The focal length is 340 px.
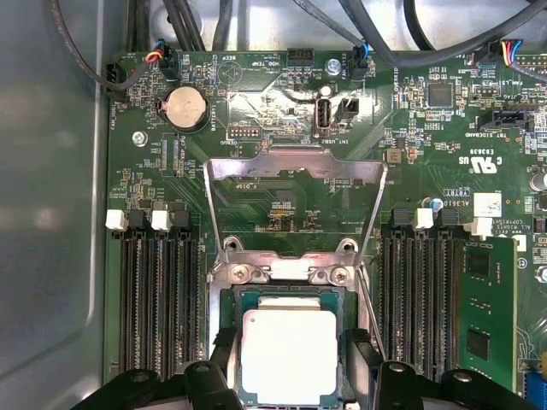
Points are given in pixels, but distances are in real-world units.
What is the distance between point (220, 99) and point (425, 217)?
0.359 feet

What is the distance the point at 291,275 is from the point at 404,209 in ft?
0.189

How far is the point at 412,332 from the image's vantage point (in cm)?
15.8

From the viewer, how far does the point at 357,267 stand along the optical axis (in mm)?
159

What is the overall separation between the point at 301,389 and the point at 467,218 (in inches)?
4.38

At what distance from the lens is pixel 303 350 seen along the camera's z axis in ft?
0.497

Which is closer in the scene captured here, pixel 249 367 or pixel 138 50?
pixel 249 367

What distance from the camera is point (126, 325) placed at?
0.162m

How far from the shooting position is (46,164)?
0.128 m

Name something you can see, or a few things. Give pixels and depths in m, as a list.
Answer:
- bare grey case wall (44,213): 0.127 m

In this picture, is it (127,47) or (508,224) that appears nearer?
(508,224)

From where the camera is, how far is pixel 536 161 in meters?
0.160

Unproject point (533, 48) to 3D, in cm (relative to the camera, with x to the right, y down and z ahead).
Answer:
(13.4, -8.2, 17.1)

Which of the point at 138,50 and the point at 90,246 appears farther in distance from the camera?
the point at 138,50

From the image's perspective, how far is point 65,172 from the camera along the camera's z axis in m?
0.139

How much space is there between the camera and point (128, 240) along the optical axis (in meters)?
0.161

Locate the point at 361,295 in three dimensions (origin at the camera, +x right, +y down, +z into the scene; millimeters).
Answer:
(43, 41, 159)

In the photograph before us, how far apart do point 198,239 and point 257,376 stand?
6.9cm
